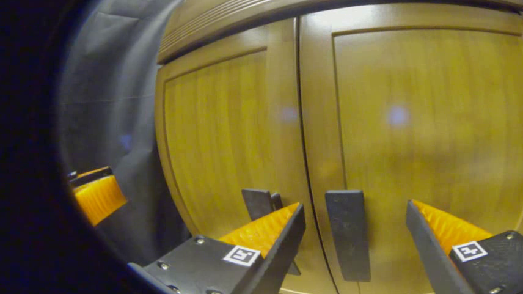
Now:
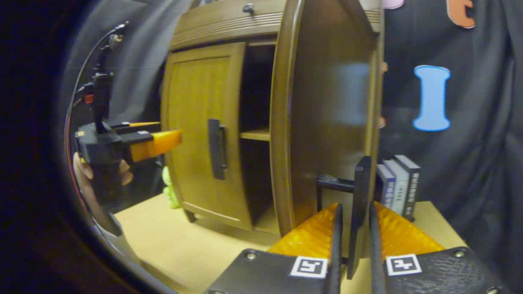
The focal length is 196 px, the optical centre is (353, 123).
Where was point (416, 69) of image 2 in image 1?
hidden
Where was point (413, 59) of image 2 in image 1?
hidden
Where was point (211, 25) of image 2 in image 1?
[224, 5]
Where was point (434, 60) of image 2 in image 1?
hidden
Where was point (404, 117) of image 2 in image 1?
hidden
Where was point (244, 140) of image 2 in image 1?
hidden
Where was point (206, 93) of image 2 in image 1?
[228, 129]
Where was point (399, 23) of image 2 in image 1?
hidden
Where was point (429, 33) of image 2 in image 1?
hidden
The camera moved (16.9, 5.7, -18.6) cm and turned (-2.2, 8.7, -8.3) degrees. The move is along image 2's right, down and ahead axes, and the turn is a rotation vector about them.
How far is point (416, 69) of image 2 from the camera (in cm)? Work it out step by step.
Same point in image 1: hidden, so can't triangulate
Estimated depth ≈ 75.6 cm
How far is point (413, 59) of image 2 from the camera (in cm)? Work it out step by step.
Same point in image 1: hidden, so can't triangulate
Estimated depth ≈ 75.2 cm
